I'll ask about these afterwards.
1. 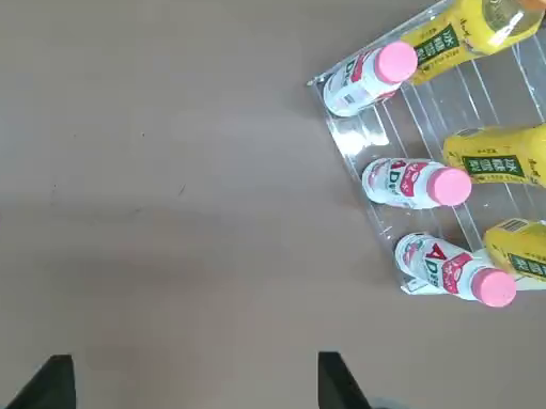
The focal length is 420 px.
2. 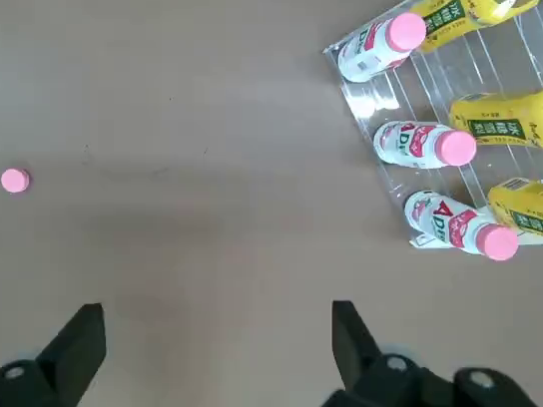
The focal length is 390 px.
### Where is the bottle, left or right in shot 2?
right

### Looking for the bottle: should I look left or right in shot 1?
right

